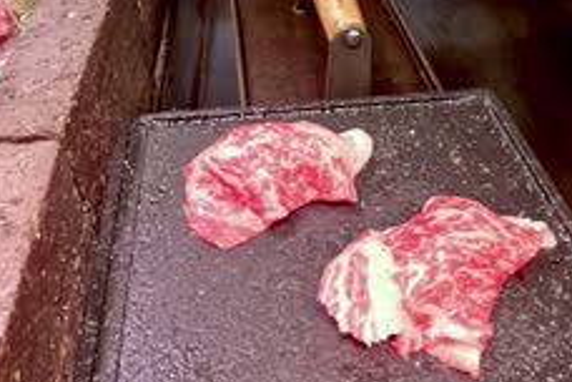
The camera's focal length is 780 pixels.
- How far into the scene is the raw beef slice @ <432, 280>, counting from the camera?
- 39.9 cm or so.
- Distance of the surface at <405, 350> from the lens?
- Maybe 37.6 cm.
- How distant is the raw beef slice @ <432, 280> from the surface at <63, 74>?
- Around 23.4 cm.
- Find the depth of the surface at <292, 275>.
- The camera is 41.0 cm from the surface at <292, 275>.
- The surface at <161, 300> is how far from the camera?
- Around 39.6 cm.
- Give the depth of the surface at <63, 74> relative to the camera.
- Looks like 43.6 cm.
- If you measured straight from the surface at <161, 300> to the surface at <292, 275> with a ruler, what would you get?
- About 6.9 cm.
